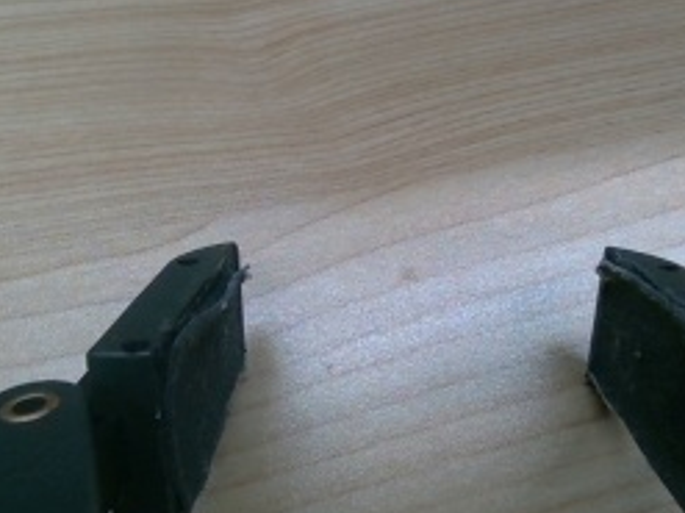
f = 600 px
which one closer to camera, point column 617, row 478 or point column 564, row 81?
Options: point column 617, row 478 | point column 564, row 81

point column 617, row 478

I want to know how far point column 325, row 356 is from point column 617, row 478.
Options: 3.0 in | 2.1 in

2.1 in

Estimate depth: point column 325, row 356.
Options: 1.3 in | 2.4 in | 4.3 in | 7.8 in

4.3 in

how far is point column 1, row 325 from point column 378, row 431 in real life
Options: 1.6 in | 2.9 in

2.9 in

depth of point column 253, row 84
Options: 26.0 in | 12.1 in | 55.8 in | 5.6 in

5.6 in

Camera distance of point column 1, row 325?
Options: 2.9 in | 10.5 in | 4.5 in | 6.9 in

4.5 in

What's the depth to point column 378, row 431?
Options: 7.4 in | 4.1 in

4.1 in

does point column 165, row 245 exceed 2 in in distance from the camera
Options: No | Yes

Yes

